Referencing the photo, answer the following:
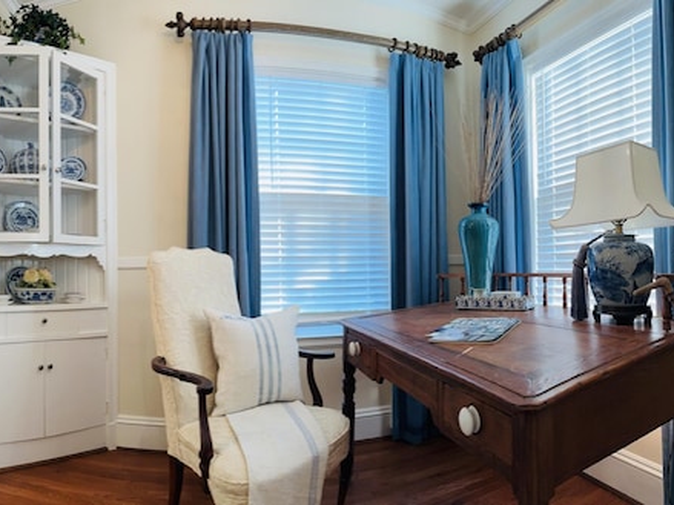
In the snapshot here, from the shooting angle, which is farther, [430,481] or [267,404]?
[430,481]

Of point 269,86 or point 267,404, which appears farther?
point 269,86

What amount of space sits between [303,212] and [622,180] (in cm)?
157

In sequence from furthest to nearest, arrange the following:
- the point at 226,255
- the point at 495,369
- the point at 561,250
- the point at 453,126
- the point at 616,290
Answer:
the point at 453,126 > the point at 561,250 > the point at 226,255 > the point at 616,290 > the point at 495,369

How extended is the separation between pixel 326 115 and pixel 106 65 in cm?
131

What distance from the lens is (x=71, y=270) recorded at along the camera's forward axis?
222 centimetres

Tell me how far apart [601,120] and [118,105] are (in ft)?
8.31

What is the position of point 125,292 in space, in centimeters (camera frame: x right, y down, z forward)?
(-123, 23, 226)

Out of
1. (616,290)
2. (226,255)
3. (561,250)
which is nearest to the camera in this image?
(616,290)

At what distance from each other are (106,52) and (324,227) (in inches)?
64.8

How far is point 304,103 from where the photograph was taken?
258 cm

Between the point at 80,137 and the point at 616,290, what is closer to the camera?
the point at 616,290

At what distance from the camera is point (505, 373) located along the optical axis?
3.40 feet

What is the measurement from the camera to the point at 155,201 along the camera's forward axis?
230 cm

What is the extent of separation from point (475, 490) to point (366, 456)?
0.56 meters

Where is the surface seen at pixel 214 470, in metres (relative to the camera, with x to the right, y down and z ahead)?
(-0.40, 0.70, 1.30)

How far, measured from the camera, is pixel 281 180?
252 cm

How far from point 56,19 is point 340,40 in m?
1.60

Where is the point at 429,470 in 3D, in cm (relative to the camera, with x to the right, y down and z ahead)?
(45, 110, 221)

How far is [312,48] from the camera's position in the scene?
257 centimetres

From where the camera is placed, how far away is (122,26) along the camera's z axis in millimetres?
2278

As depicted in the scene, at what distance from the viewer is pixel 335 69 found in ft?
8.59

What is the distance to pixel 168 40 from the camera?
91.3 inches
